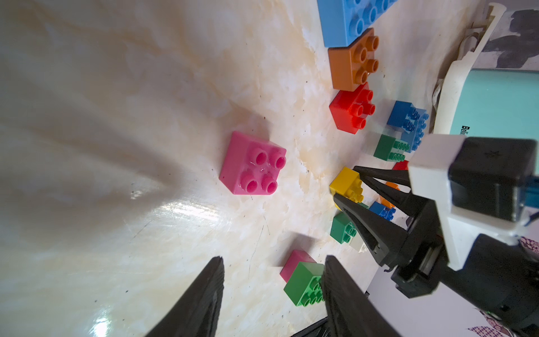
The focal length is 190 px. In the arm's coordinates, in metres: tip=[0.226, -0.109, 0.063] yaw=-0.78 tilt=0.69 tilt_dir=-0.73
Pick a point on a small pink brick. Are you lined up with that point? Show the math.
Small pink brick: pixel (255, 160)
Where the gripper would land, going straight down: (224, 214)
Gap right in the picture ≈ 0.011 m
Gap up in the picture ≈ 0.044 m
Picture right, in the arm's axes = (cos(yaw), sin(yaw)) = (cos(-0.78), sin(-0.78)) = (0.711, -0.703)
Picture up, in the arm's axes = (-sin(yaw), cos(yaw)) = (0.703, 0.711)
Move = gap right × picture right + gap up × picture up = 0.011 × (0.711, -0.703) + 0.044 × (0.703, 0.711) = (0.039, 0.024) m
Target = tip + move = (0.226, -0.109) + (0.039, 0.024) = (0.265, -0.085) m
Distance to move = √(0.039² + 0.024²) = 0.046 m
Lined up (within 0.02 m)? 0.046 ≥ 0.02, so no
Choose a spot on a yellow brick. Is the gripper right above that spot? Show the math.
Yellow brick: pixel (345, 185)
Where the gripper would land, going straight down: (224, 214)
Gap right in the picture ≈ 0.138 m
Gap up in the picture ≈ -0.026 m, after correcting for the viewing angle (in raw pixels, the point is above the landing spot)
Picture right, in the arm's axes = (cos(yaw), sin(yaw)) = (cos(-0.78), sin(-0.78)) = (0.711, -0.703)
Picture up, in the arm's axes = (-sin(yaw), cos(yaw)) = (0.703, 0.711)
Move = gap right × picture right + gap up × picture up = 0.138 × (0.711, -0.703) + (-0.026) × (0.703, 0.711) = (0.080, -0.116) m
Target = tip + move = (0.226, -0.109) + (0.080, -0.116) = (0.306, -0.225) m
Distance to move = √(0.080² + (-0.116)²) = 0.141 m
Lined up (within 0.02 m)? 0.141 ≥ 0.02, so no
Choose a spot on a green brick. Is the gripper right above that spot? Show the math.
Green brick: pixel (302, 288)
Where the gripper would land, going straight down: (224, 214)
Gap right in the picture ≈ 0.053 m
Gap up in the picture ≈ -0.090 m
Picture right, in the arm's axes = (cos(yaw), sin(yaw)) = (cos(-0.78), sin(-0.78)) = (0.711, -0.703)
Picture up, in the arm's axes = (-sin(yaw), cos(yaw)) = (0.703, 0.711)
Move = gap right × picture right + gap up × picture up = 0.053 × (0.711, -0.703) + (-0.090) × (0.703, 0.711) = (-0.026, -0.101) m
Target = tip + move = (0.226, -0.109) + (-0.026, -0.101) = (0.200, -0.210) m
Distance to move = √((-0.026)² + (-0.101)²) = 0.104 m
Lined up (within 0.02 m)? 0.104 ≥ 0.02, so no
